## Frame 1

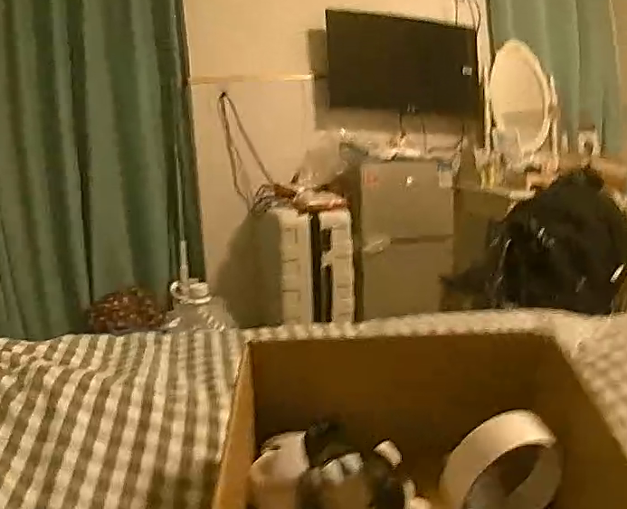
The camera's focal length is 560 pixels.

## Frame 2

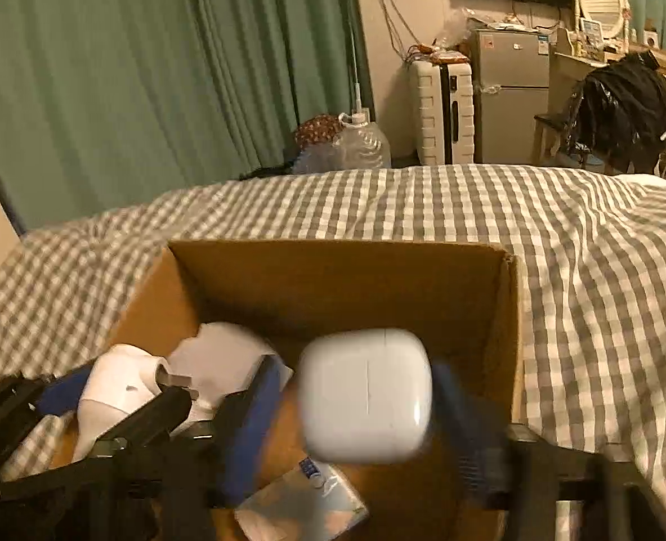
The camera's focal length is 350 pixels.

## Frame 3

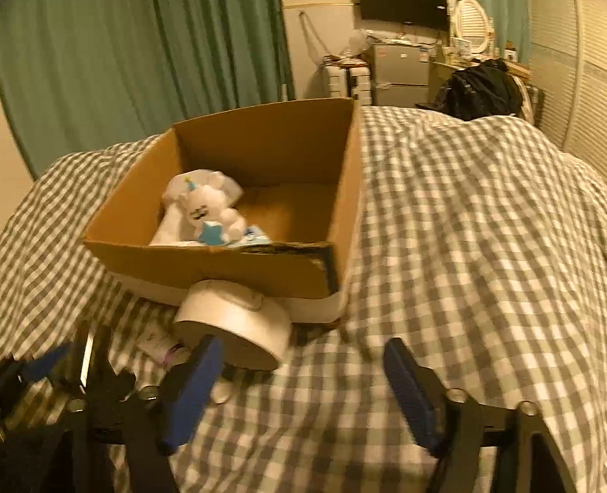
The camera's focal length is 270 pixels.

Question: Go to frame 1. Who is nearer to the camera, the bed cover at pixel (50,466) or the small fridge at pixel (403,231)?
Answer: The bed cover at pixel (50,466) and the small fridge at pixel (403,231) differ in depth, and the closer of them is the bed cover.

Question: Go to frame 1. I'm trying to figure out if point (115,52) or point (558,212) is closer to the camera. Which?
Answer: Between point (115,52) and point (558,212), the one that comes first in depth is point (558,212).

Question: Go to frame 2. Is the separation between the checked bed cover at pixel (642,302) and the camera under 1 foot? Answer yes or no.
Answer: yes

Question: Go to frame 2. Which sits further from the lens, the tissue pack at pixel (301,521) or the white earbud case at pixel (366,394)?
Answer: Of the pair the white earbud case at pixel (366,394) and the tissue pack at pixel (301,521), the one farther out is the tissue pack.

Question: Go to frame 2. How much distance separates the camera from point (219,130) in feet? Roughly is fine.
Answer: The camera depth at point (219,130) is 6 feet.

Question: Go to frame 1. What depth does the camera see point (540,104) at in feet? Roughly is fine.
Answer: As far as I can tell, point (540,104) is 8 feet from the camera.

